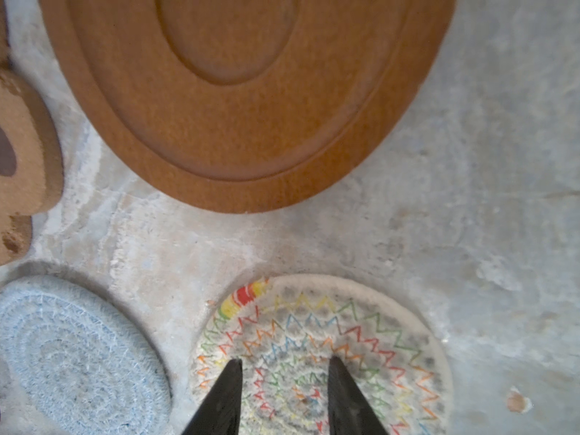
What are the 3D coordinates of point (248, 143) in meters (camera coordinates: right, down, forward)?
(-0.012, -0.020, 0.072)

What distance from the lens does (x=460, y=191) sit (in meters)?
0.075

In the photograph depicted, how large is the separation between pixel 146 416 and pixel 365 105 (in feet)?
0.555

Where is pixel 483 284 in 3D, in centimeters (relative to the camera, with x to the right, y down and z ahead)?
(6.2, 2.1, 8.1)

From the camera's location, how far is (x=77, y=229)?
10.1cm

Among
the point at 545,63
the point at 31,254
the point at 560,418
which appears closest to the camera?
the point at 545,63

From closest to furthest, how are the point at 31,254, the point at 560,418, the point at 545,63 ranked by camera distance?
the point at 545,63
the point at 560,418
the point at 31,254

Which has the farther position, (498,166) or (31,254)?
(31,254)

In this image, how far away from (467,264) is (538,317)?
2.8 centimetres

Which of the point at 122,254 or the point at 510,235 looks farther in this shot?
the point at 122,254

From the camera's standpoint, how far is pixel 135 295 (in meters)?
0.106

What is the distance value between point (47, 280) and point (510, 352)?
193mm

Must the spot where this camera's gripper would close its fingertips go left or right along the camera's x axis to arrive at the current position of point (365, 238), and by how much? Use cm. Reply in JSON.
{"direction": "right", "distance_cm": 3.1}

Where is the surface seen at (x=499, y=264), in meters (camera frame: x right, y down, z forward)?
(0.065, 0.014, 0.078)

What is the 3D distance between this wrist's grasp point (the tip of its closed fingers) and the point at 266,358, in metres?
0.010

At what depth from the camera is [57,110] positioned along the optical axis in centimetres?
8.9

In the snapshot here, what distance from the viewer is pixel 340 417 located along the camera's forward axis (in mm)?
69

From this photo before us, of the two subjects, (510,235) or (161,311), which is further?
(161,311)

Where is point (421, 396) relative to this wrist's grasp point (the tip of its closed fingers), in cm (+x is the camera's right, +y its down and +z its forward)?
(5.5, 0.7, 0.1)

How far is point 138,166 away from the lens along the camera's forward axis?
0.077 meters

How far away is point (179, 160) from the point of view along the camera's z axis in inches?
2.96

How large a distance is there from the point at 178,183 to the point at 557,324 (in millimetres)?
128

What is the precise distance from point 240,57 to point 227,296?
0.253 feet

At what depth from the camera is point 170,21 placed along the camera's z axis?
69 mm

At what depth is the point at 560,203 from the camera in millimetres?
72

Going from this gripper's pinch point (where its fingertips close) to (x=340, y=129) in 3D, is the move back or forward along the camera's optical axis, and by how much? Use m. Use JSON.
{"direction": "back", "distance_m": 0.024}

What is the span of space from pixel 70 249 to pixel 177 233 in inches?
2.20
